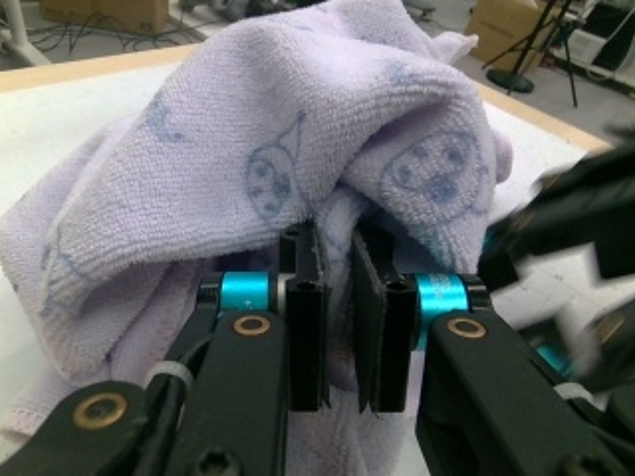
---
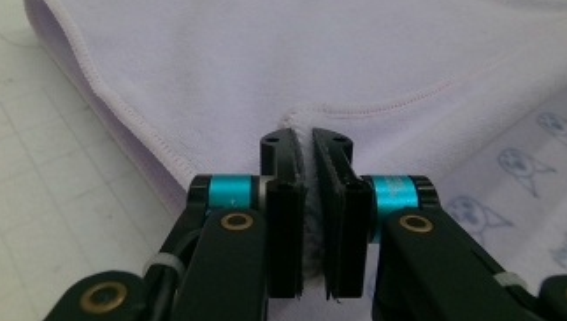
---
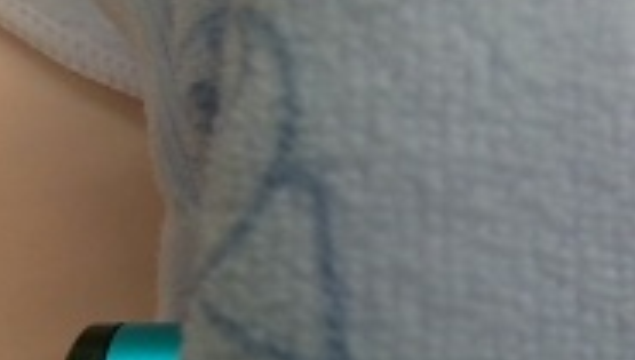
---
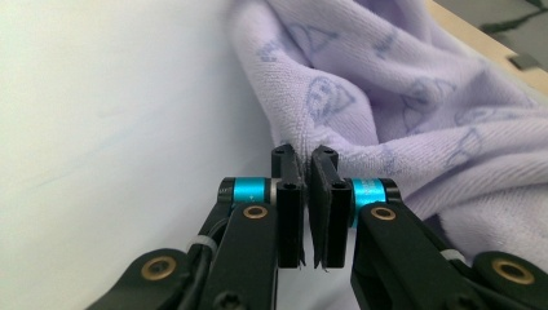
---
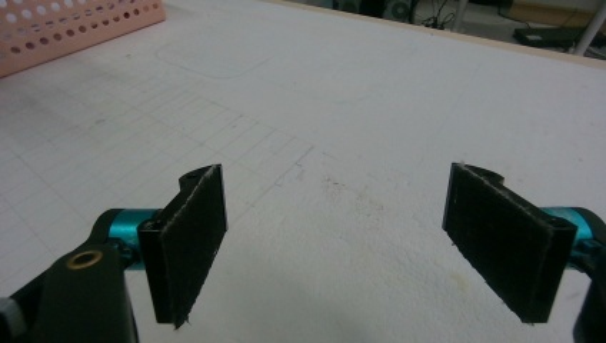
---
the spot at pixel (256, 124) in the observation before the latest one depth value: 146 mm
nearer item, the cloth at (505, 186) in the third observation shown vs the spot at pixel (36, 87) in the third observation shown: The cloth at (505, 186) in the third observation shown
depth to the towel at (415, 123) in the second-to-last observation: 163 mm
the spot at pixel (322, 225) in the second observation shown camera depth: 95 mm
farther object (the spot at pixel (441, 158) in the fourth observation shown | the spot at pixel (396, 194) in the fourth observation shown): The spot at pixel (441, 158) in the fourth observation shown
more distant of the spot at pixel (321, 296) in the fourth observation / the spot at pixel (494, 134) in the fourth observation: The spot at pixel (494, 134) in the fourth observation
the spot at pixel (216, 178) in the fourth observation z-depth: 124 mm
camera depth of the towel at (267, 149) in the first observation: 94 mm
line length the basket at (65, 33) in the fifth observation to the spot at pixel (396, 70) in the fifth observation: 397 mm
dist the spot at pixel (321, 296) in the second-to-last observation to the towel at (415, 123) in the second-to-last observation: 111 mm
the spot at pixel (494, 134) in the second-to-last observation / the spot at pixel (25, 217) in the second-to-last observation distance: 209 mm
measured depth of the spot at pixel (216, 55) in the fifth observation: 373 mm
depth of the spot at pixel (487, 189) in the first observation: 93 mm
